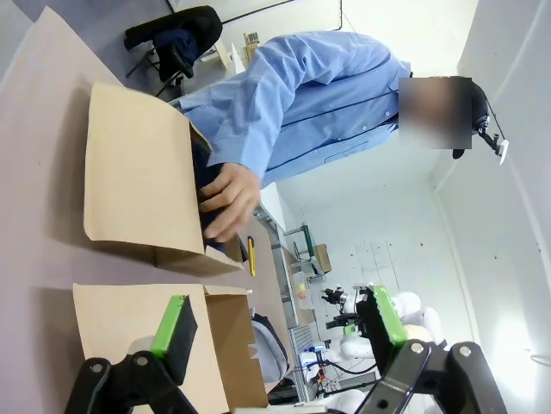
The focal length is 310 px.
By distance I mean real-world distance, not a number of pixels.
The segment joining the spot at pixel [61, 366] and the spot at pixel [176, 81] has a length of 252 cm.
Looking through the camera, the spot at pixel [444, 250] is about 385 cm away.
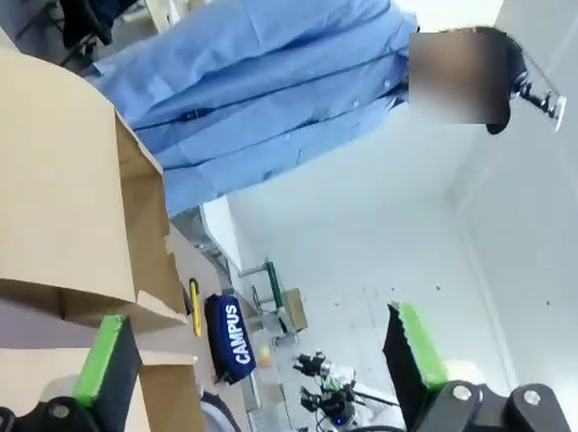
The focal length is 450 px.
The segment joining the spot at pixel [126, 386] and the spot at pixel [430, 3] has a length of 350 cm.
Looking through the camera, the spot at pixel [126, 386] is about 12 cm away.
